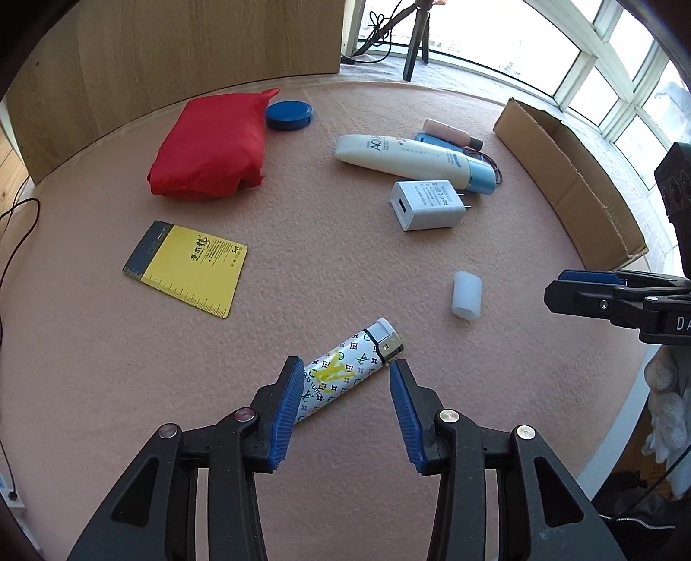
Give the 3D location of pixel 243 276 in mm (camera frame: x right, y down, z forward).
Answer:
(-63, -11, 153)

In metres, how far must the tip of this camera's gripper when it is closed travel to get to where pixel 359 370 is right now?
0.008

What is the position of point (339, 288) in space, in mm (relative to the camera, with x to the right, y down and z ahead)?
(-4, -3, 158)

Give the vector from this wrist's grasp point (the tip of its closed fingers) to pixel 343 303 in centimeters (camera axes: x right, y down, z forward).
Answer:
(-0.1, -2.9, 2.4)

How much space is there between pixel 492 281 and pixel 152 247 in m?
0.250

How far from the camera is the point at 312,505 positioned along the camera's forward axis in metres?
0.108

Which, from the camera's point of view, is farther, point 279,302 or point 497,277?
point 497,277

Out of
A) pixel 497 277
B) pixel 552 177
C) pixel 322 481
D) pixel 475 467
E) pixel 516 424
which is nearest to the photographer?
pixel 475 467

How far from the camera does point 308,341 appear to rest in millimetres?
144

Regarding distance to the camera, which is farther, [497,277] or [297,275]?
[497,277]

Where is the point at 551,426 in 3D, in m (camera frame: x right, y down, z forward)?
(0.155, 0.100, 0.137)

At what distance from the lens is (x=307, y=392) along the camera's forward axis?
123 millimetres

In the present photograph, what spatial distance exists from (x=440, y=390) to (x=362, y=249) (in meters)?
0.101

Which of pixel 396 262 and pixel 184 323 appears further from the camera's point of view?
pixel 396 262

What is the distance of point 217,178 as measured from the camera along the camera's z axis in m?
0.148

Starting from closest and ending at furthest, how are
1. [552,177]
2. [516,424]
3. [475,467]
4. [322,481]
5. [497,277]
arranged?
[475,467], [322,481], [516,424], [497,277], [552,177]

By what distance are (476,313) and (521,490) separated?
0.122m

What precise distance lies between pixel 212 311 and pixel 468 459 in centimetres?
14.4

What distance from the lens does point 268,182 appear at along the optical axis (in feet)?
0.605

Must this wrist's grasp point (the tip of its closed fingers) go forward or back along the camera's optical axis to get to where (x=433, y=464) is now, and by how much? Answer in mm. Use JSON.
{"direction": "back", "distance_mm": 70}

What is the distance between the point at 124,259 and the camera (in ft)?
0.473

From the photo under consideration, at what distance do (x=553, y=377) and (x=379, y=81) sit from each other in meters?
0.416

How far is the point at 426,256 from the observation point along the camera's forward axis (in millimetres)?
176

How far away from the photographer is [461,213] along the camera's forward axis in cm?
17.3

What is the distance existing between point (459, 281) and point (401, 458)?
11.4cm

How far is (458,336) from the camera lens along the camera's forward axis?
156mm

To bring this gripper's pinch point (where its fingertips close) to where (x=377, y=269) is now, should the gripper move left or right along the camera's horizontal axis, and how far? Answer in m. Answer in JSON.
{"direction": "right", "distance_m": 0.020}
